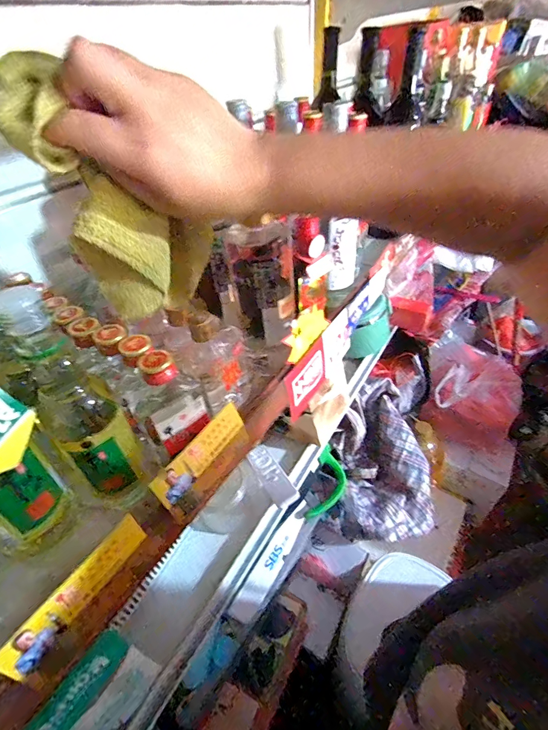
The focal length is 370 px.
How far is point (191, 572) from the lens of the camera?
0.55 metres

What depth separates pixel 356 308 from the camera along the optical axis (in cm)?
57.1

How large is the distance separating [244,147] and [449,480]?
1222mm

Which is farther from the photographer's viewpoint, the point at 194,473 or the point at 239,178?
the point at 194,473

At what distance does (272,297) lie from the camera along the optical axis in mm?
412

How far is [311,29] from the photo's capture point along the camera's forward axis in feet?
2.51

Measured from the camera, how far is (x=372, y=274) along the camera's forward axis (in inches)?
23.59

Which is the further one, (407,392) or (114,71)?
(407,392)

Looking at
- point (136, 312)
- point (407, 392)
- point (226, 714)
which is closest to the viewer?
point (136, 312)

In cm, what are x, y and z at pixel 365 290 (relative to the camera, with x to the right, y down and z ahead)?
(14.6, -11.9, 59.0)

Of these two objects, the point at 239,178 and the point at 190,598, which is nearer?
the point at 239,178

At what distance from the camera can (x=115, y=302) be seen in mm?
304

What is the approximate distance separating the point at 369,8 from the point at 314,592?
121.4cm

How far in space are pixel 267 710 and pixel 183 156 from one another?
883 mm

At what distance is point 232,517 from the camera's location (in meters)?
0.58

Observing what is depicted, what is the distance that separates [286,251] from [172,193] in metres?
0.17

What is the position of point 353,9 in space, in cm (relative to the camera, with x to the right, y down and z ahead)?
(15.8, -70.2, 73.0)

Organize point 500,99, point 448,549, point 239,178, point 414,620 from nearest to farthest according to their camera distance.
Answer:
point 239,178, point 414,620, point 448,549, point 500,99

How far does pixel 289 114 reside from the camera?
0.47 m

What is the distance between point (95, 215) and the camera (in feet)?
0.82

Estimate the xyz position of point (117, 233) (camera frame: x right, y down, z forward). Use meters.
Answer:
(-0.110, -0.093, 0.261)

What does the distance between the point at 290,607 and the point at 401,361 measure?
656mm

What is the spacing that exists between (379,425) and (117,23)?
0.98 m
